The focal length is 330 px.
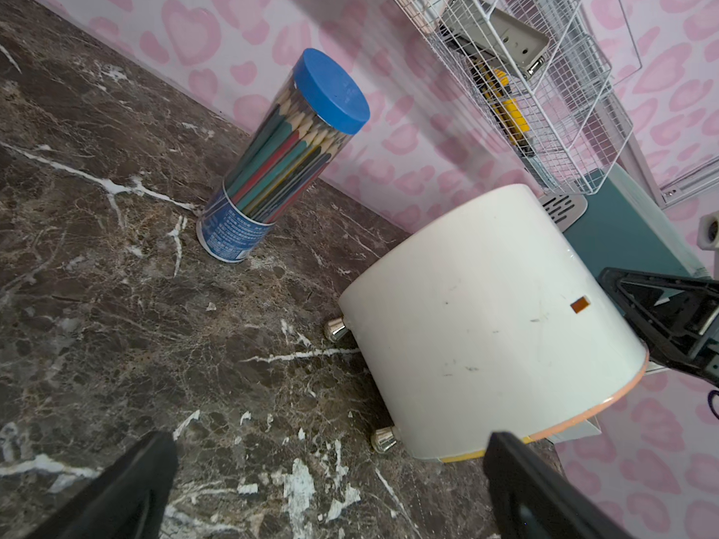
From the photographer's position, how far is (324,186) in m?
0.56

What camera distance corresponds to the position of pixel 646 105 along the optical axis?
59.0 cm

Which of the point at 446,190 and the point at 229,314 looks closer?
the point at 229,314

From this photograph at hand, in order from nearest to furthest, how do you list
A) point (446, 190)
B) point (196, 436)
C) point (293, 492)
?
point (196, 436)
point (293, 492)
point (446, 190)

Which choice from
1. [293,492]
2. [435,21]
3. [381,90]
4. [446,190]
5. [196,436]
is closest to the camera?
[196,436]

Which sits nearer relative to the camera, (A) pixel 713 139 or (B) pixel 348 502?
(B) pixel 348 502

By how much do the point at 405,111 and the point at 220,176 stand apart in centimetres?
30.4

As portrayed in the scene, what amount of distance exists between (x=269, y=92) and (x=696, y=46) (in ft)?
2.07

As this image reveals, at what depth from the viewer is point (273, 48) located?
0.42m

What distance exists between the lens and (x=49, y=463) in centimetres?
18.9

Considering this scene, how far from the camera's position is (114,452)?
0.21 meters

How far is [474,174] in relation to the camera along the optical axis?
2.120 feet

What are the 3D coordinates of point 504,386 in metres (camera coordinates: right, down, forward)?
(0.110, 0.084, 0.266)

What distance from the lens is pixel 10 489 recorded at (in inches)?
6.85

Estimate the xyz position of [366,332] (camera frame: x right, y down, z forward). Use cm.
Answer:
(0.5, 5.7, 32.6)

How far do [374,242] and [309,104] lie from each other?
1.205 feet

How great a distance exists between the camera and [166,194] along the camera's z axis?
335mm

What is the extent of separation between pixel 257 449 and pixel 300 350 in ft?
0.35

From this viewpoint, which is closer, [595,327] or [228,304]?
[595,327]

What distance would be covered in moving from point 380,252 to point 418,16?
1.107 ft

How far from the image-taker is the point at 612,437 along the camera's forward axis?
72.9 cm

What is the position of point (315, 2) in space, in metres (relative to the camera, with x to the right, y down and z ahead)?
(-0.055, -0.308, 0.394)

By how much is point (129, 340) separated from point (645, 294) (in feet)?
1.42
